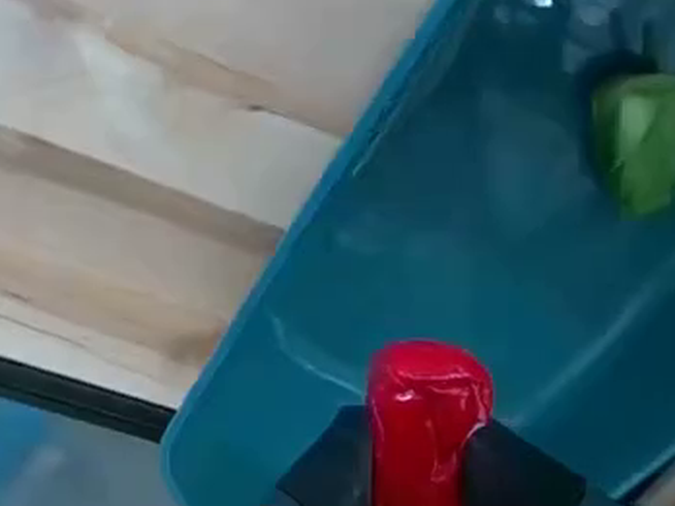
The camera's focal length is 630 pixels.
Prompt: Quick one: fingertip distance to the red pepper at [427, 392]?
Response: About 0.020 m.

